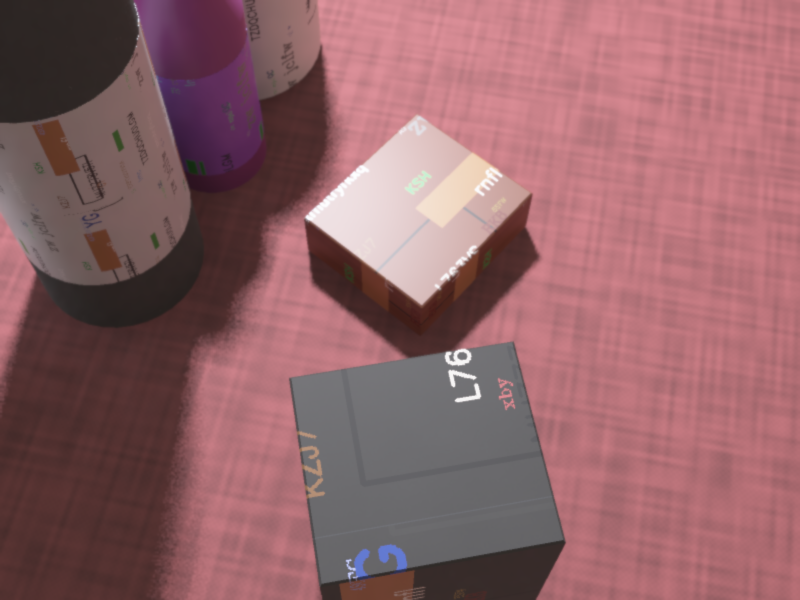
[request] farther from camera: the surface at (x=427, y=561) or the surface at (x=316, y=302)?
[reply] surface at (x=316, y=302)
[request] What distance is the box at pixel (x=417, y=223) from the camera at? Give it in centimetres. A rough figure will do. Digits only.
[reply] 48
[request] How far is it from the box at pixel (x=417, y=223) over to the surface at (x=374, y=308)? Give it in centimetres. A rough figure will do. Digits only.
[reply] 4
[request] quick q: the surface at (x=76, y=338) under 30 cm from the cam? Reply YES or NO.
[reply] NO.
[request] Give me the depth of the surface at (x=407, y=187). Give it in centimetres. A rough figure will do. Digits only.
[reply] 49
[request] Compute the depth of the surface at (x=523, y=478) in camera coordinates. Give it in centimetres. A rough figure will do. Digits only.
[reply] 32
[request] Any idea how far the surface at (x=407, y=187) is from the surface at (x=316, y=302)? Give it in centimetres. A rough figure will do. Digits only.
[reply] 7
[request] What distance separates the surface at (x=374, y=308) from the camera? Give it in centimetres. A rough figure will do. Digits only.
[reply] 49
